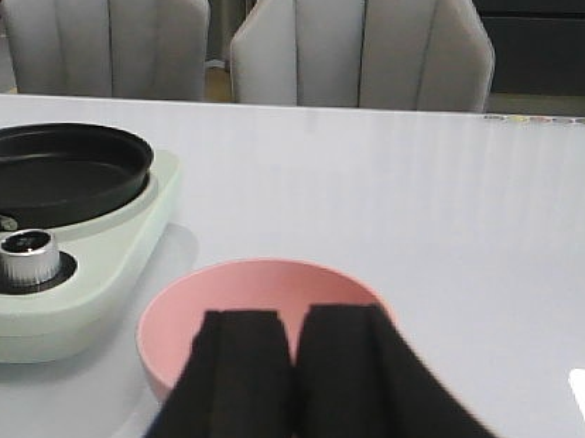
In this image, which is closer: the surface at <208, 329> or the surface at <45, 392>?
Answer:
surface at <208, 329>
In this image, which is closer: the surface at <312, 89> or the surface at <194, 430>?
Answer:
surface at <194, 430>
In this image, which is closer: the surface at <404, 246> or the surface at <420, 84>?
Answer:
surface at <404, 246>
distance from camera to the surface at <513, 250> in centimeters?
Answer:
56.6
Between the surface at <45, 392> and the surface at <404, 246>, how far is it in centimeters?
Answer:
29.4
